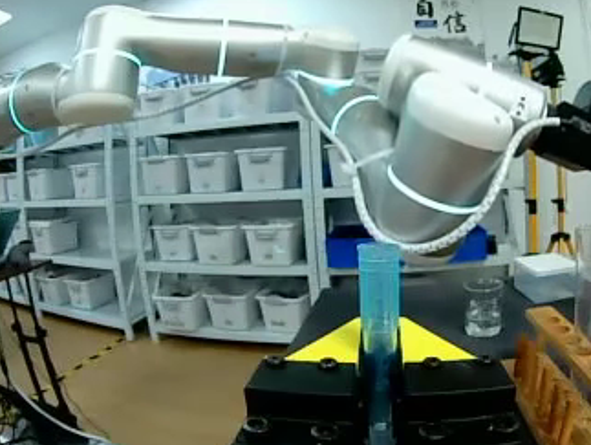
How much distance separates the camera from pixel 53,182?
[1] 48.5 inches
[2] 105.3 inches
2
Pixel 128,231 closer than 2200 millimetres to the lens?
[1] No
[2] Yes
1
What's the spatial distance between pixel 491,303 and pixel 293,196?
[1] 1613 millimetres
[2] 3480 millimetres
1
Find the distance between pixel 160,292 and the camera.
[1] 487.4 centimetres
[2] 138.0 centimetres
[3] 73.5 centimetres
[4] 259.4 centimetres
4
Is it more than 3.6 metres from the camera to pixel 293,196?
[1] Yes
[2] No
2
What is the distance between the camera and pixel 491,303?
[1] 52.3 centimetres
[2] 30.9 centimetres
1
